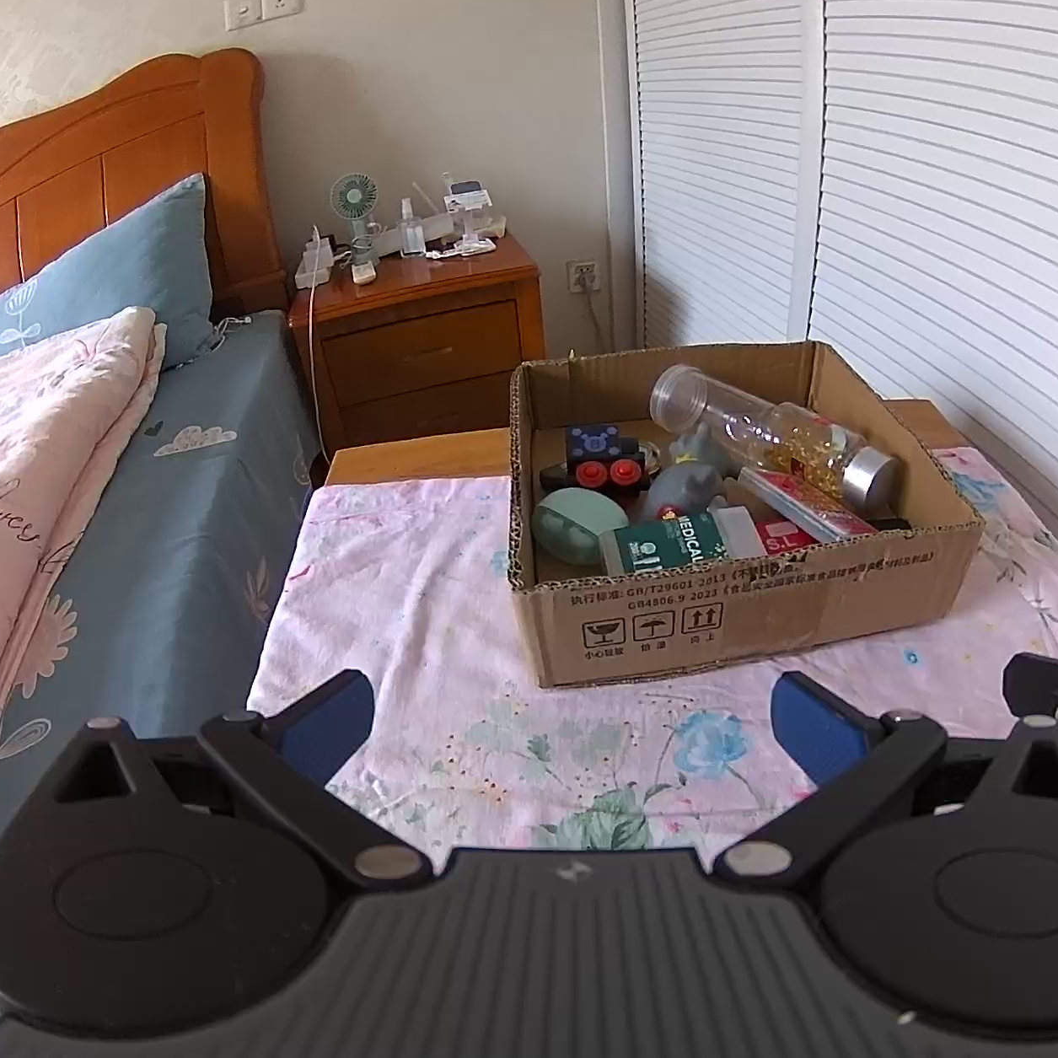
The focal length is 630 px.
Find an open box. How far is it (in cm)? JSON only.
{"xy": [741, 612], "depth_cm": 30.1}
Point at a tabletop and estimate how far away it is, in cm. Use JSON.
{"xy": [446, 570], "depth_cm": 40.6}
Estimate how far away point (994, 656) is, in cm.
30.9
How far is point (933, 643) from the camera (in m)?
0.323
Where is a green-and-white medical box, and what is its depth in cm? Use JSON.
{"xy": [665, 549], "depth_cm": 32.4}
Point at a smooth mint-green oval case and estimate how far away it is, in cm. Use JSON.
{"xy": [578, 525], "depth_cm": 36.6}
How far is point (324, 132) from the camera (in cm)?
112.1
